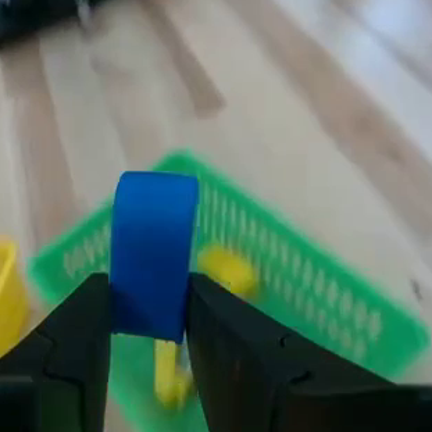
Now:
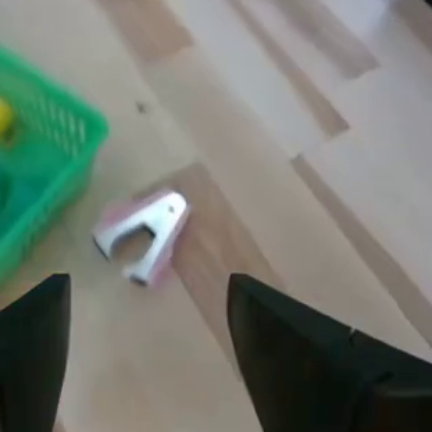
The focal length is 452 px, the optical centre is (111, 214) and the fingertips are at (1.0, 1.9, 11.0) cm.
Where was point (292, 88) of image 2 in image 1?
out of view
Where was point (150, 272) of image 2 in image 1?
out of view
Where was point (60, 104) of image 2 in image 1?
[345, 286]
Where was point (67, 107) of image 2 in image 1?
[357, 293]
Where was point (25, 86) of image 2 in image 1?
[279, 244]
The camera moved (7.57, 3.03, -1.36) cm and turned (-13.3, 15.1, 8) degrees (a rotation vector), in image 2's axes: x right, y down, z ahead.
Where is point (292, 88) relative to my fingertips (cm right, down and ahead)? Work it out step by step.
In image 1: out of view, so can't triangulate
Estimated depth ≈ 27.7 cm
Right of the camera = (x − centre x) × depth ÷ focal length = (292 − 111) × 27.7 ÷ 452 = 11.1 cm
Down from the camera = (y − centre y) × depth ÷ focal length = (88 − 214) × 27.7 ÷ 452 = -7.7 cm
From the fingertips = (right, down, depth) − fingertips = (11.1, -7.7, 27.7) − (1.0, 1.9, 11.0) = (10.1, -9.6, 16.7) cm
If I closed now, would that point be between the fingertips? no
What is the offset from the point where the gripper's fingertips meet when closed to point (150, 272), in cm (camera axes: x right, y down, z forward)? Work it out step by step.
In image 1: out of view, so can't triangulate
Estimated depth ≈ 23.0 cm
Right of the camera = (x − centre x) × depth ÷ focal length = (150 − 111) × 23.0 ÷ 452 = 2.0 cm
Down from the camera = (y − centre y) × depth ÷ focal length = (272 − 214) × 23.0 ÷ 452 = 3.0 cm
From the fingertips = (right, down, depth) − fingertips = (2.0, 3.0, 23.0) − (1.0, 1.9, 11.0) = (1.0, 1.1, 12.0) cm
If I closed now, would that point be between the fingertips? no
